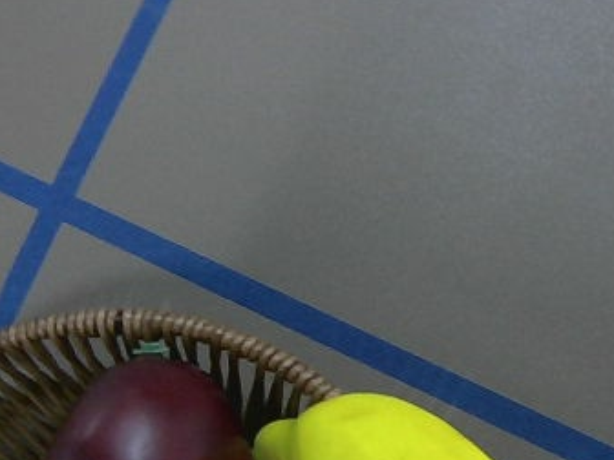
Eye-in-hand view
Work out how far the spot at pixel <216, 442> is from the camera's viewpoint. Report lengths in centimeters. Answer in a sentence.
The depth is 23.0 centimetres.
I'd like the distance from the camera to the spot at pixel <4, 402>. Report lengths in centimeters. Tell me briefly.
Close to 28.2 centimetres.
Is the spot at pixel <287, 331> less than 10 centimetres from the camera?
no
I'm wondering how far the spot at pixel <561, 426> is from the spot at pixel <289, 247>. Report lengths in centimeters. Answer in a sentence.
That's roughly 11.0 centimetres.
Report the depth value at the spot at pixel <289, 247>. Report lengths in centimeters. Tell me briefly.
29.6 centimetres, roughly.
